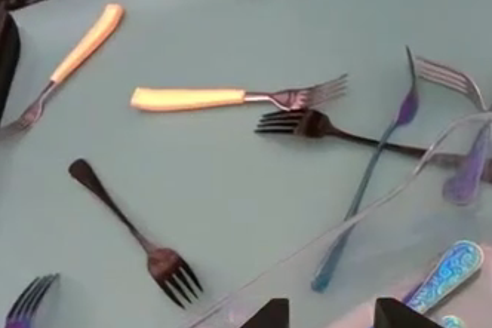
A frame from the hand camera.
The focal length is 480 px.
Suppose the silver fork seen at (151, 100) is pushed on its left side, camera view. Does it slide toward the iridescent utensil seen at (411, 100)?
Yes.
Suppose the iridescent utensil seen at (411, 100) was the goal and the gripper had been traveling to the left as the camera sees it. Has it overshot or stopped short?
Overshot.
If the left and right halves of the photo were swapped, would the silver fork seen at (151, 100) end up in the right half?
Yes.
